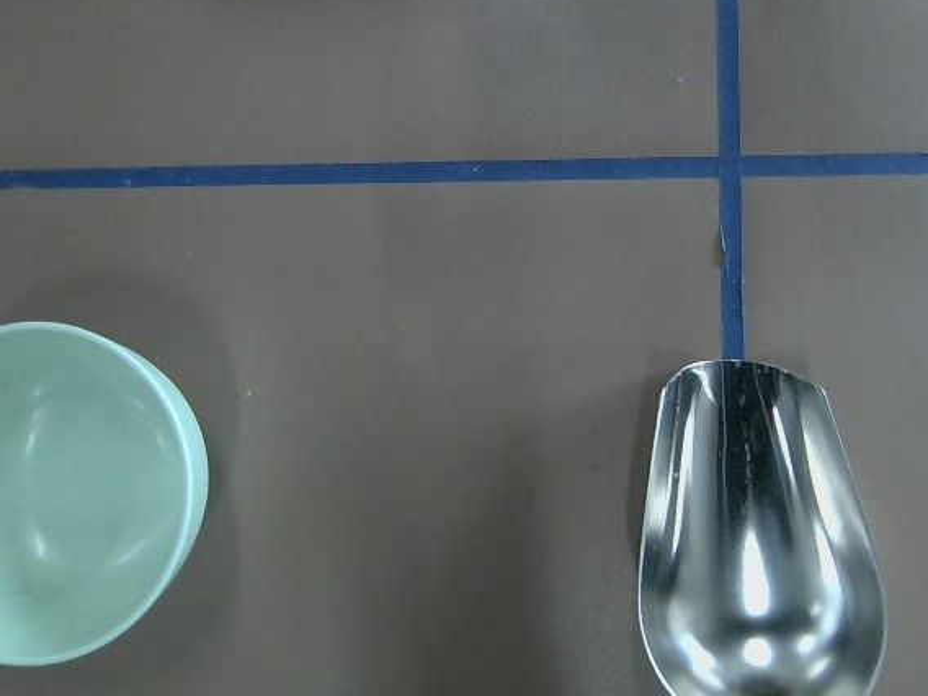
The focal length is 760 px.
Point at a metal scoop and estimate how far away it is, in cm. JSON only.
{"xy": [760, 543], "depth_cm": 31.5}
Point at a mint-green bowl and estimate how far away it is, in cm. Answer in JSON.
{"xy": [82, 517], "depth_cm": 34.8}
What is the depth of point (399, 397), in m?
0.352
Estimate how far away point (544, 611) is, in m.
0.340
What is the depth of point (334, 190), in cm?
36.1
